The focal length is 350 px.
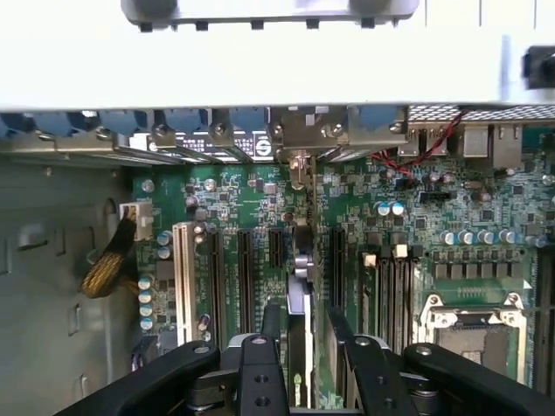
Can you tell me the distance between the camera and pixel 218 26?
24.2 centimetres

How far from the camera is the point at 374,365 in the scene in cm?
8.9

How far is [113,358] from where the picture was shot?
0.693 ft

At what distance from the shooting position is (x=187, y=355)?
0.096m

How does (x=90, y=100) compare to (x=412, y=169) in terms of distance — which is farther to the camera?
(x=412, y=169)

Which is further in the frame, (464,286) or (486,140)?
(464,286)

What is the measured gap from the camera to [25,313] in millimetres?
142

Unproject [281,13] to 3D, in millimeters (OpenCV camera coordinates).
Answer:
(3, -135, 238)

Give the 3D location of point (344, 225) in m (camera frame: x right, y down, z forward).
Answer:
(0.045, 0.011, 0.231)

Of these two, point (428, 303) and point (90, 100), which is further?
point (428, 303)

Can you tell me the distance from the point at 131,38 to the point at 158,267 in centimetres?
17.9

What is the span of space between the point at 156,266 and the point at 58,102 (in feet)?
0.562

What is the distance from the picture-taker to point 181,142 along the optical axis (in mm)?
125

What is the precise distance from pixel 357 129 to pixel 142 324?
0.192 metres

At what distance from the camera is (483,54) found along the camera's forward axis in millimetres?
77

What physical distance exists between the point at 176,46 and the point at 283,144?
0.054 meters

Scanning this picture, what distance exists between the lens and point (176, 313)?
223 millimetres
